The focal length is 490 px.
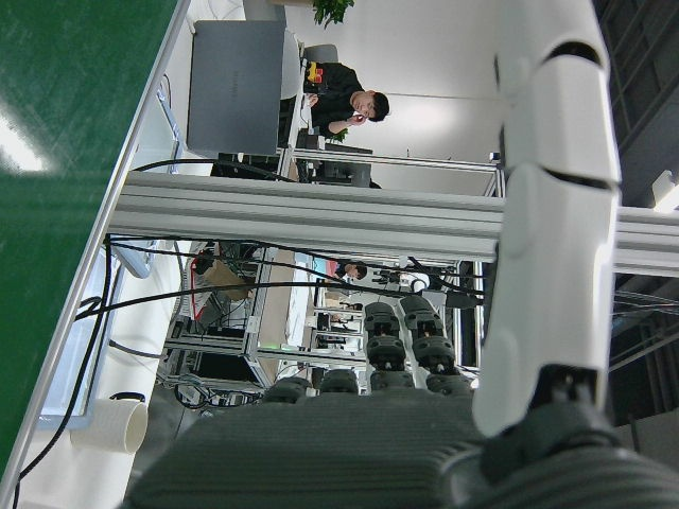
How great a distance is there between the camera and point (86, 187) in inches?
12.11

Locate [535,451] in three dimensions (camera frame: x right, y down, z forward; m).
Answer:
(0.025, 0.025, 0.064)

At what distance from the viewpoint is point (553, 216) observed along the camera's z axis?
7.0 centimetres

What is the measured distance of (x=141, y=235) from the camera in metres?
0.493

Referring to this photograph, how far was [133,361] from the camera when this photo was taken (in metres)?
1.005

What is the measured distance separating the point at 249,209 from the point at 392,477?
16.71 inches

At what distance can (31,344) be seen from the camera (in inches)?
10.42

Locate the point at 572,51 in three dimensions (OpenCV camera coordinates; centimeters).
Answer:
(3.7, -3.3, 7.8)

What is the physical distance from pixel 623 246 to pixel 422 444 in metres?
0.470

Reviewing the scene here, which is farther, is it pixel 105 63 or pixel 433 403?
pixel 105 63

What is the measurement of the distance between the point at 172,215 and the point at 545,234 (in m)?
0.456

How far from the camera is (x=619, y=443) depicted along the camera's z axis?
6.2 cm

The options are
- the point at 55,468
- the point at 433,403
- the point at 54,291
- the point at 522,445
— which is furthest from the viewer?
the point at 55,468

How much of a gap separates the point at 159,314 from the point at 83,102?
0.896 m

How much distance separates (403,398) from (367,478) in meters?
0.024

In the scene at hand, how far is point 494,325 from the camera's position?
7.5 centimetres

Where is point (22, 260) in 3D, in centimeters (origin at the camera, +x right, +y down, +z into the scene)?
(-16.5, 0.1, 25.3)

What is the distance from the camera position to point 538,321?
68mm

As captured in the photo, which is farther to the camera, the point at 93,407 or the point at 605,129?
the point at 93,407

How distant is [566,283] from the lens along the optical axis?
68 mm

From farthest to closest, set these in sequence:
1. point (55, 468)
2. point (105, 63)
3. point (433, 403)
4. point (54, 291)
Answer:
point (55, 468) → point (105, 63) → point (54, 291) → point (433, 403)

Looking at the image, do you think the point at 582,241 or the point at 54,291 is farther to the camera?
the point at 54,291

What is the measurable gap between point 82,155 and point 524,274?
30.1 centimetres
